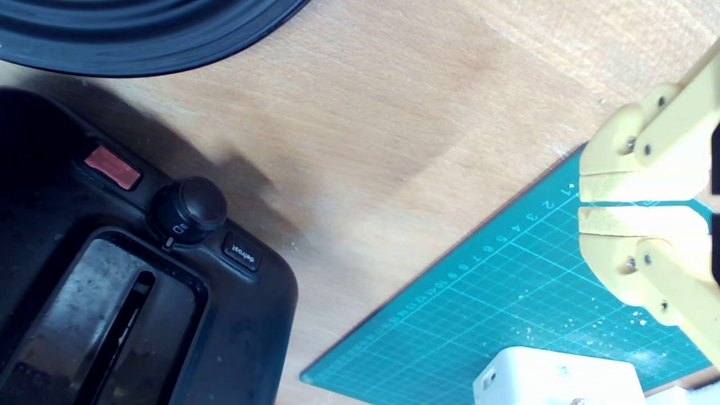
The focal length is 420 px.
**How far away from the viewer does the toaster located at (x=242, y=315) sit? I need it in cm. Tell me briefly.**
Somewhere near 26.9 cm.

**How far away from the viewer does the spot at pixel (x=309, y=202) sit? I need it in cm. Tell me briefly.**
Somewhere near 32.9 cm.

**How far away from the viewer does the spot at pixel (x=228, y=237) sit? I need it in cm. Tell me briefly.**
Somewhere near 28.3 cm.

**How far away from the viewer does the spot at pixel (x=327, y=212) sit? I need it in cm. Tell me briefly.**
Somewhere near 33.4 cm.

